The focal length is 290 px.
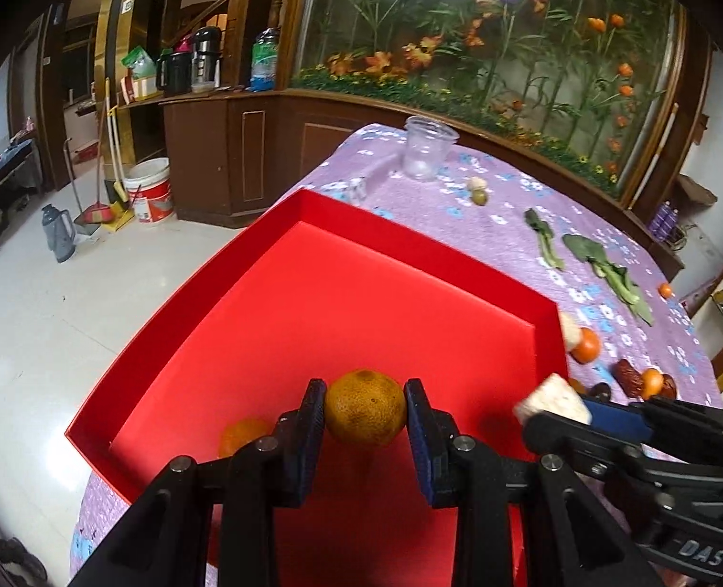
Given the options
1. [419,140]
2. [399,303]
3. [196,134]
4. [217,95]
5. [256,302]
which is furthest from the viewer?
[196,134]

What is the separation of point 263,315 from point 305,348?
0.114ft

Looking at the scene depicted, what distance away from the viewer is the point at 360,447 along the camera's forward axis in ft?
0.327

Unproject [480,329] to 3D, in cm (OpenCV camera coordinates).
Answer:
(9.0, 2.7, 21.0)

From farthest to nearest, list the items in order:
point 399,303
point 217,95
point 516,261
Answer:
point 217,95, point 516,261, point 399,303

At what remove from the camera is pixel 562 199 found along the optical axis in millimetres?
549

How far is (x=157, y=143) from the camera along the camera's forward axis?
139.4 centimetres

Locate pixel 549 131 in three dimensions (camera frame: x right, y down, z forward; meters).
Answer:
(0.885, -0.788, 1.028)

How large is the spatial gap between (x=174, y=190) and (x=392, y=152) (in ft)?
4.818

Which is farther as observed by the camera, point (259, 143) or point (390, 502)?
point (259, 143)

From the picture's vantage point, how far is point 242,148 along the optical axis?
120.1 centimetres

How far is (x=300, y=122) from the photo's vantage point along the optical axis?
1175mm

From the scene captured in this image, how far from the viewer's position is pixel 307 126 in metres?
1.186

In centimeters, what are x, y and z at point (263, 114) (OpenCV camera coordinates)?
(-45.3, -83.7, 112.7)

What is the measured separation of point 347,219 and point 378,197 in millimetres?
125

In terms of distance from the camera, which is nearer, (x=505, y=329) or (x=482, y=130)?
(x=505, y=329)

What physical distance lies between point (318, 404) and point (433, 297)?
14.3 cm

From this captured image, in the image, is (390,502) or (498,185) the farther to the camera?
(498,185)

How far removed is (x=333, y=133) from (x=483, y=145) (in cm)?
67.2

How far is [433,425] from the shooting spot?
0.282 ft

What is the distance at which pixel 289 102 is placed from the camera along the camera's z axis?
1.110 metres

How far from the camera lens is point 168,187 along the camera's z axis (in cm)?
135.1

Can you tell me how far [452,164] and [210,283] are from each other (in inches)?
19.13
